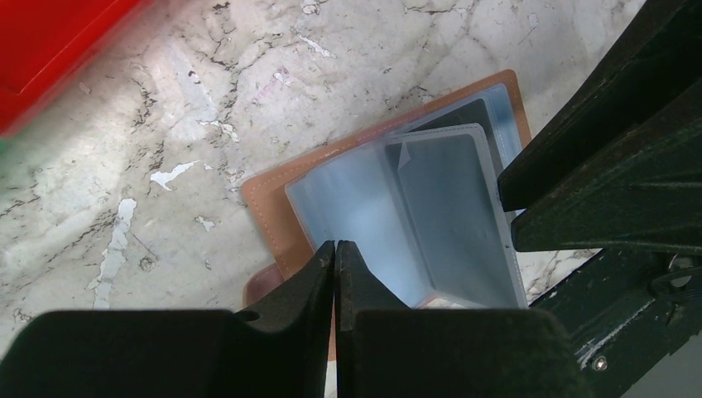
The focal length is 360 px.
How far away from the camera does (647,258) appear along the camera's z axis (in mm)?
270

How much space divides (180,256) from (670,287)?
1.139ft

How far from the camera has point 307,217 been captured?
174 mm

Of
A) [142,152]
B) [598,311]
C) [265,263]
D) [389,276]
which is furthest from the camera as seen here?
[598,311]

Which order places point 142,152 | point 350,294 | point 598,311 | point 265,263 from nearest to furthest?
point 350,294
point 142,152
point 265,263
point 598,311

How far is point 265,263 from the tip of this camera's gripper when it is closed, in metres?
0.045

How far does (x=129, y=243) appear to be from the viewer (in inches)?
6.02

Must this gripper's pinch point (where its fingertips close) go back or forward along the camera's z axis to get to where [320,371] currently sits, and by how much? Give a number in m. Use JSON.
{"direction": "back", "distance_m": 0.052}

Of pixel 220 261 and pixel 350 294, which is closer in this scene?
pixel 350 294

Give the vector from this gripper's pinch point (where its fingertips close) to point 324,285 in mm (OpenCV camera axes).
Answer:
(-1, 5, -47)

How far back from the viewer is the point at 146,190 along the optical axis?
152 mm

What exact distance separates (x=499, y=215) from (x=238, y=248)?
11.6cm

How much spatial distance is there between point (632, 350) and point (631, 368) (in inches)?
0.62

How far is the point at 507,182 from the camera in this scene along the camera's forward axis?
13.0cm

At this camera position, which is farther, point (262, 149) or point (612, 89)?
point (262, 149)

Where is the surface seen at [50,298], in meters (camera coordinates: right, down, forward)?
(-0.125, 0.039, 0.146)

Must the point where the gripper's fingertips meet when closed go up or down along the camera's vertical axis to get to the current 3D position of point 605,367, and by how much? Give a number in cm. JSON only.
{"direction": "down", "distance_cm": 10.4}

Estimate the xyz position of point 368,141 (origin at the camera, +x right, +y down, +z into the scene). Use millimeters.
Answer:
(7, -31, 180)

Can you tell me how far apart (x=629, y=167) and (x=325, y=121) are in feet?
0.397

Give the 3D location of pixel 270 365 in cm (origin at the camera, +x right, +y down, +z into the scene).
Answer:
(-1.2, 2.2, 4.9)

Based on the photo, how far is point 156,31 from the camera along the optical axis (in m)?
0.144

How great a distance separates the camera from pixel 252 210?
16.7cm

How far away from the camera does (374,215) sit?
0.606 ft

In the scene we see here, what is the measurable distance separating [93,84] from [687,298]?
1.368ft

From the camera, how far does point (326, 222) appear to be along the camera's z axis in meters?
0.177

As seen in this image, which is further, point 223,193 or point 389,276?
point 389,276

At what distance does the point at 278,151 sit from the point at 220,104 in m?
0.032
